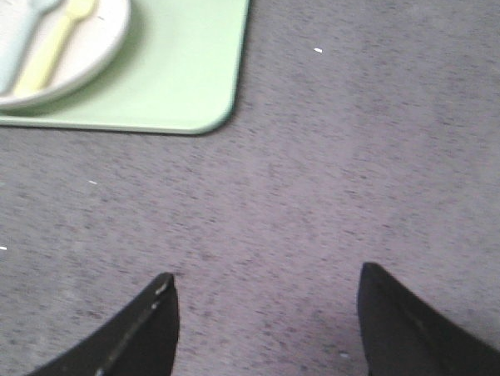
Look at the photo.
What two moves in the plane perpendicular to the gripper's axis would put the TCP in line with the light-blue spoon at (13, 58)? left 0.249 metres, then up 0.046 metres
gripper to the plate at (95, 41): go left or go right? left
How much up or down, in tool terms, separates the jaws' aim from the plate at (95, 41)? up 0.061 metres
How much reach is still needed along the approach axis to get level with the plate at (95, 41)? 0.337 metres
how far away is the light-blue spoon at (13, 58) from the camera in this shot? 0.402 metres
